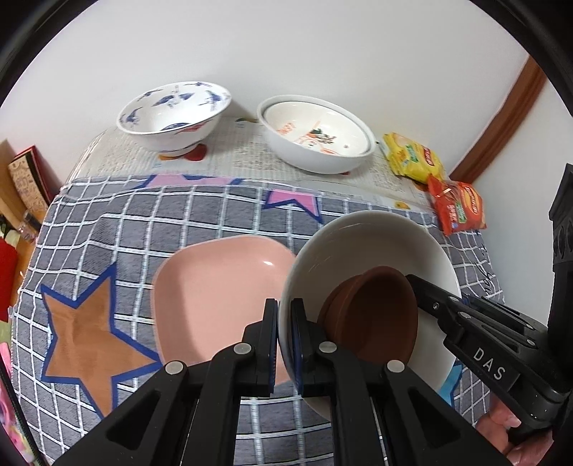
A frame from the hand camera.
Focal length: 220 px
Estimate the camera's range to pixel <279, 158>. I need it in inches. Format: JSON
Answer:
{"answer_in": 13}
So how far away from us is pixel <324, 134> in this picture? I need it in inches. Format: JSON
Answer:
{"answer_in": 15}
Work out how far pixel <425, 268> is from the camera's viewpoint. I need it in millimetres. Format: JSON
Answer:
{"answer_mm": 130}
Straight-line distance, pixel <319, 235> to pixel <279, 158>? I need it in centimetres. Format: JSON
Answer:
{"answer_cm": 27}
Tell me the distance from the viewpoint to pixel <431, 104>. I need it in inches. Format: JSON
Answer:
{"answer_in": 13}
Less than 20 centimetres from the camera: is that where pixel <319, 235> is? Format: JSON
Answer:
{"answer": true}
